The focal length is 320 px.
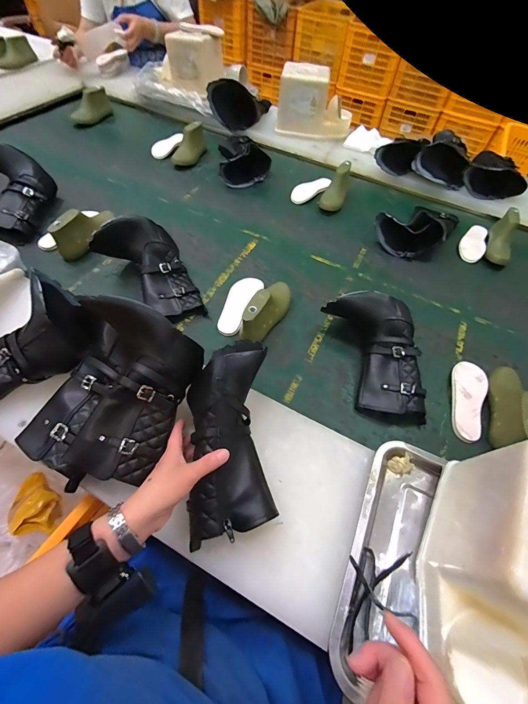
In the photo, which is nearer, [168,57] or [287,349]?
[287,349]

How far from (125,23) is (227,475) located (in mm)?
1670

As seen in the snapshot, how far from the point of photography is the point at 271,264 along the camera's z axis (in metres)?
0.773

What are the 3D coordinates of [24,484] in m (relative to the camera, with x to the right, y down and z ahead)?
(-0.475, 0.264, 0.627)

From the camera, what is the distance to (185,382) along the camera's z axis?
443 millimetres

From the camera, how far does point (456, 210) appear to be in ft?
3.161

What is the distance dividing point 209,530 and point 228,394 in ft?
0.526

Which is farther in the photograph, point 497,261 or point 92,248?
point 497,261

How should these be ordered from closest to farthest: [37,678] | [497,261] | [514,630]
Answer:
1. [37,678]
2. [514,630]
3. [497,261]

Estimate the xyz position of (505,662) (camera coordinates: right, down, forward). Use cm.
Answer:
(23.9, 30.6, 31.2)

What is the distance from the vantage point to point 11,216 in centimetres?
73.5

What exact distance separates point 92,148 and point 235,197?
1.684 feet

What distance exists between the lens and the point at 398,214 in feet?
3.167

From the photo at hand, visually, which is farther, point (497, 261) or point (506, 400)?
point (497, 261)

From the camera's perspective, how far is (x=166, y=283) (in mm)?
659

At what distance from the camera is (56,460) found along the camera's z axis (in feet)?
1.363

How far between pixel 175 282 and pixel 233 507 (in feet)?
1.524

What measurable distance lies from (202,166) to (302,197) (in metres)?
0.357

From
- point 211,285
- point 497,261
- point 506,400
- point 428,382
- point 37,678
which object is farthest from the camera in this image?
point 497,261

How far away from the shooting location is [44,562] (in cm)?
29.6

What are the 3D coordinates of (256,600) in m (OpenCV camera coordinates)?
(-0.009, 0.293, 0.373)

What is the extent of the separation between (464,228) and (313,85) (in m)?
0.628

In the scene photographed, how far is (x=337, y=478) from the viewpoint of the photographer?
0.458 m
